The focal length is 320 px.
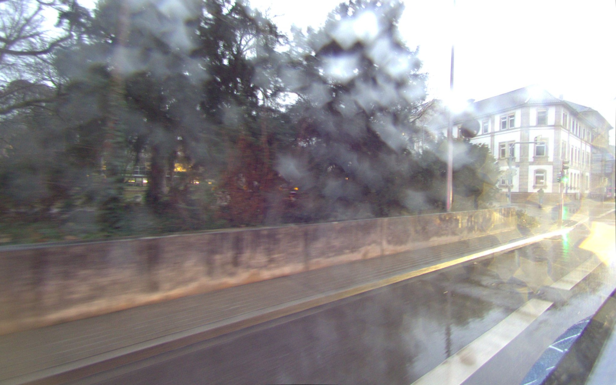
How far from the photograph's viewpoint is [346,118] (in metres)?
7.96

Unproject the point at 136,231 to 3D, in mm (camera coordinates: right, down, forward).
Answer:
(-3644, 902, 6945)

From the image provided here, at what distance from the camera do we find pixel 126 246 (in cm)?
646

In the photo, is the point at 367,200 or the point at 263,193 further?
the point at 367,200

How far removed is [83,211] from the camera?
859 cm

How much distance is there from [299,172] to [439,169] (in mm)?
6747

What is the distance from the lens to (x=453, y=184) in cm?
1017

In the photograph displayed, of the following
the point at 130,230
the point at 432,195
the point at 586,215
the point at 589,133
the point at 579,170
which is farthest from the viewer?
the point at 589,133

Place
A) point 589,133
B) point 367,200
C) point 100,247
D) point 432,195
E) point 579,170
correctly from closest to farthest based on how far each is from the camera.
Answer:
point 100,247
point 367,200
point 432,195
point 579,170
point 589,133

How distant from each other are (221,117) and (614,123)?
284 ft

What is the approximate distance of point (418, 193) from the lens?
1331cm

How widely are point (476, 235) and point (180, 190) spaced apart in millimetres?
8590

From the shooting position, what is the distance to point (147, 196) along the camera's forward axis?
10853mm

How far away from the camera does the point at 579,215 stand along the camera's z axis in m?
19.8

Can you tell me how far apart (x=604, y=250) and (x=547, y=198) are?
130 feet

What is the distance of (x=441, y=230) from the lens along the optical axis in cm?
835

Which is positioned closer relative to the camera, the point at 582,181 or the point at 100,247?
the point at 100,247

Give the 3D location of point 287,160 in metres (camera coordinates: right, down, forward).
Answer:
(-0.38, -0.62, 7.33)

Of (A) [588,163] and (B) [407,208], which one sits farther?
(A) [588,163]

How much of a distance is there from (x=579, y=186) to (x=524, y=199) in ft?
46.4

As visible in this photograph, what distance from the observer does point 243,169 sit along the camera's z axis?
687 cm

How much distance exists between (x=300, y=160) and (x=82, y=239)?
15.0ft

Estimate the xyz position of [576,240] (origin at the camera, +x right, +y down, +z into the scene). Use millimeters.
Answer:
(8459, 1549, 9890)
